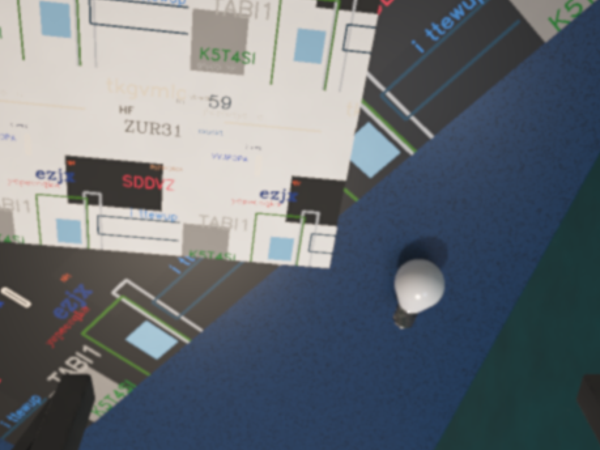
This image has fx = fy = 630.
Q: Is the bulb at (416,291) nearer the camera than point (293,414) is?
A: Yep
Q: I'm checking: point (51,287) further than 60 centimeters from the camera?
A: Nope
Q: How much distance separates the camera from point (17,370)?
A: 44.1 centimeters
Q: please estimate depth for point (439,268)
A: 41.0 centimeters
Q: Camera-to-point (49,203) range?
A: 36.7 centimeters
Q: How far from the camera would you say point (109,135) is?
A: 34.5 centimeters
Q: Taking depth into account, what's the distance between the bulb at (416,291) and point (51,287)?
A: 22.9 centimeters
